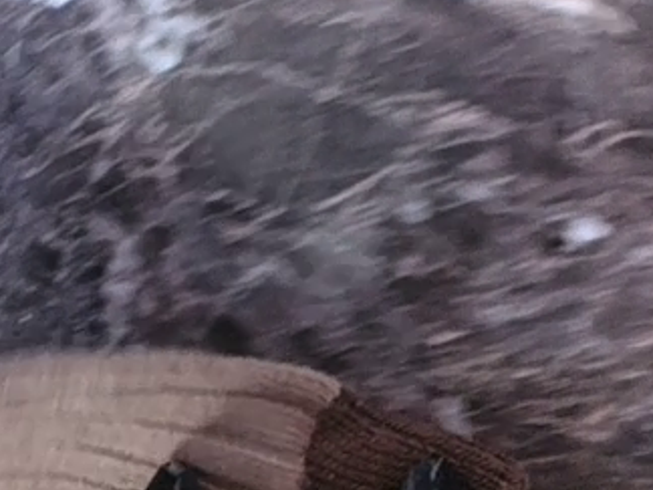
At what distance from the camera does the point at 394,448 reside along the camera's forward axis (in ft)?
0.302

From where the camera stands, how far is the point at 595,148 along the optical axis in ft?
0.267

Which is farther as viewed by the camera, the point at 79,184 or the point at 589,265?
the point at 79,184

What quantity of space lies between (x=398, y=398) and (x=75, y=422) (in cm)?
5.3

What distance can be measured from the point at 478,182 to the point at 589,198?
0.014 m

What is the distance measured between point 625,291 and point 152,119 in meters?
0.072

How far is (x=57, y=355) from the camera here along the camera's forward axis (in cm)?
11.3

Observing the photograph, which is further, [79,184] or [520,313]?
[79,184]

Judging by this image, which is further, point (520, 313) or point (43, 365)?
point (43, 365)

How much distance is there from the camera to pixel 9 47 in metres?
0.112

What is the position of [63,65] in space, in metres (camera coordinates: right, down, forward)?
(-0.044, -0.030, 0.108)

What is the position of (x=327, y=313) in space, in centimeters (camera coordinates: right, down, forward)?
(0.0, 0.9, 9.5)

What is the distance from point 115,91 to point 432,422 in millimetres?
69

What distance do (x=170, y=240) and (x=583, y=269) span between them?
0.060 metres

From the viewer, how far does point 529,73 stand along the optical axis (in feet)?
0.274

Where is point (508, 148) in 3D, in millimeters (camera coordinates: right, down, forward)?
(23, -12, 85)

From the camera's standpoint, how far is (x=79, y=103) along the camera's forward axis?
10.7 centimetres

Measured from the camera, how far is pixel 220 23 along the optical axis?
0.320 ft

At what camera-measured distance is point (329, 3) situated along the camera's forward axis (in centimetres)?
9.2

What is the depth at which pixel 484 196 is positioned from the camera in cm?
8.7

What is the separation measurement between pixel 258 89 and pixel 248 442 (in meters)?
0.051
